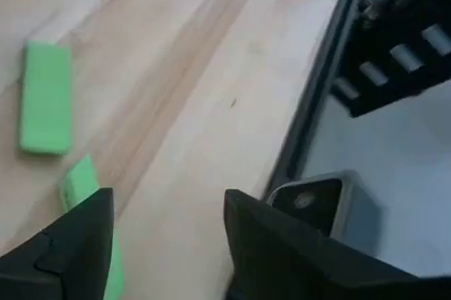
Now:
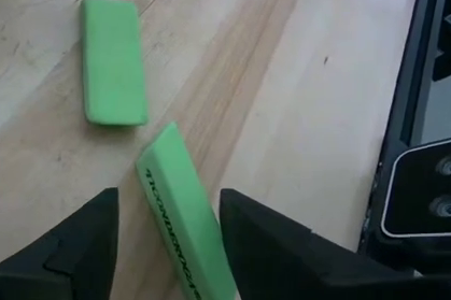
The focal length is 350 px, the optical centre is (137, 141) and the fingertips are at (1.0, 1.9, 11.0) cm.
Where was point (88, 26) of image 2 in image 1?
[27, 67]
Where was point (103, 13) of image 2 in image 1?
[42, 56]
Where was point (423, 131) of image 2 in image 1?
[306, 166]
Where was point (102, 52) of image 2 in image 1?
[37, 90]
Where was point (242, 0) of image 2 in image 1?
[168, 48]
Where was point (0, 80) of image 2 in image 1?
out of view
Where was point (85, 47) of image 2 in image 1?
[23, 85]
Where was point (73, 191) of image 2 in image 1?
[2, 206]
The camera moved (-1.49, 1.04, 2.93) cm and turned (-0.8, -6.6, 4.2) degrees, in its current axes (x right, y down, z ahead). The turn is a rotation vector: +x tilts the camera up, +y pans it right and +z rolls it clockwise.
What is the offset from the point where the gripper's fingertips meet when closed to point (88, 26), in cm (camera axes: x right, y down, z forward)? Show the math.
Same point in image 1: (27, 67)
Lens distortion: small
Corrected for the turn = (27, 67) rotated by (0.8, 6.6, -4.2) degrees = (65, 71)
Disparity in y = 71 - 26 = 45 px
Pixels from centre = 71 - 141 = -70 px
Depth = (focal length * move down - pixels from centre * move ahead) / disparity = (350 * 1.04 - (-70) * 2.93) / 45 = (364 - (-205.1)) / 45 = 569.1 / 45 = 12.6 cm
Right of the camera = (x - centre x) * depth / focal length = (88 - 137) * 12.6 / 350 = -1.8 cm
Down from the camera = (y - centre y) * depth / focal length = (26 - 141) * 12.6 / 350 = -4.1 cm
From the fingertips = (right, down, depth) - fingertips = (-1.8, -4.1, 12.6) - (1.0, 1.9, 11.0) = (-2.8, -6.0, 1.6) cm
Between the fingers? no
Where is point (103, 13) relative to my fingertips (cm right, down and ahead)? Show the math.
Same point in image 1: (42, 56)
Lens distortion: small
Corrected for the turn = (42, 56) rotated by (0.8, 6.6, -4.2) degrees = (78, 59)
Disparity in y = 59 - 13 = 46 px
Pixels from centre = 59 - 141 = -82 px
Depth = (focal length * move down - pixels from centre * move ahead) / disparity = (350 * 1.04 - (-82) * 2.93) / 46 = (364 - (-240.26)) / 46 = 604.26 / 46 = 13.1 cm
Right of the camera = (x - centre x) * depth / focal length = (103 - 137) * 13.1 / 350 = -1.3 cm
Down from the camera = (y - centre y) * depth / focal length = (13 - 141) * 13.1 / 350 = -4.8 cm
From the fingertips = (right, down, depth) - fingertips = (-1.3, -4.8, 13.1) - (1.0, 1.9, 11.0) = (-2.3, -6.7, 2.1) cm
Between the fingers? no
